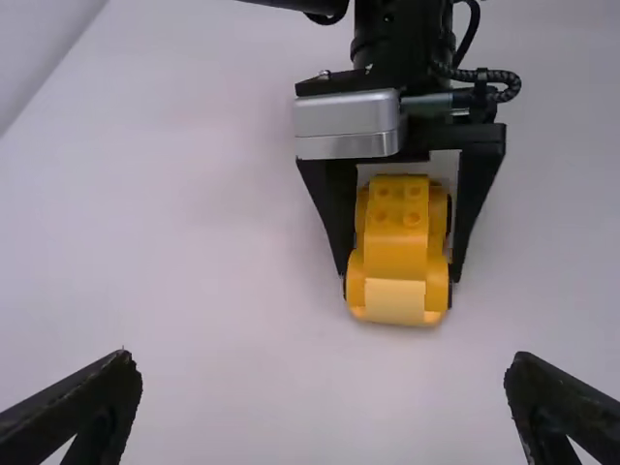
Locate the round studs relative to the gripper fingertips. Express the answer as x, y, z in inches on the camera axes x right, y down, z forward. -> [1.9, -1.7, 3.9]
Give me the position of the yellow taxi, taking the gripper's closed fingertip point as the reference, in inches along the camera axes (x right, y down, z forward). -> [1.6, -1.2, 3.9]
